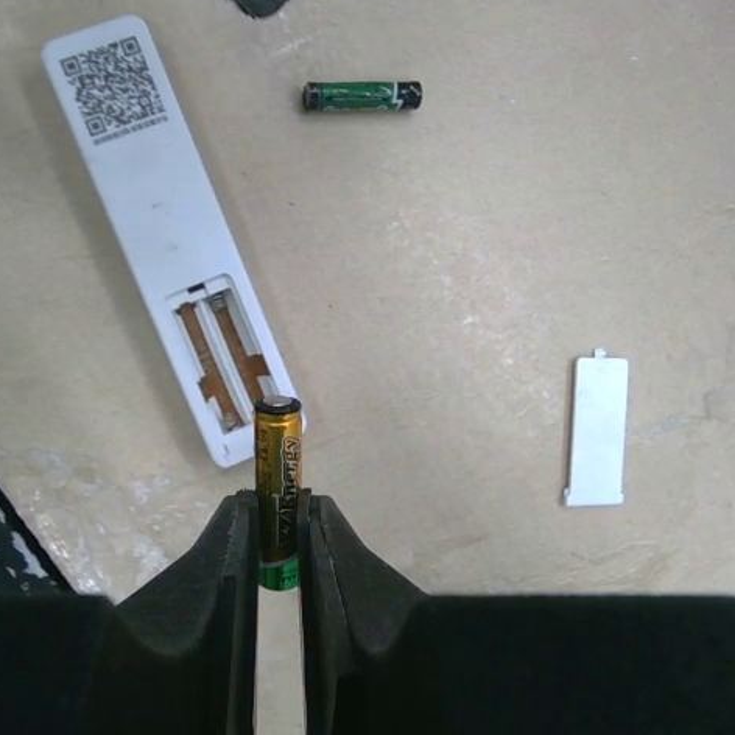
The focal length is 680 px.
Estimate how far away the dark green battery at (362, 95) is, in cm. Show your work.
Actual size ~ 4.4 cm
Edge pixels: (302, 95), (421, 95)
Size in the image = 421 - 302 = 119 px
Distance = focal length * actual size / size in the image = 680 * 4.4 / 119 = 25.1 cm
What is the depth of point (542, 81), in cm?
26.4
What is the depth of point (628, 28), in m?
0.270
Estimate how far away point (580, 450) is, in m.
0.275
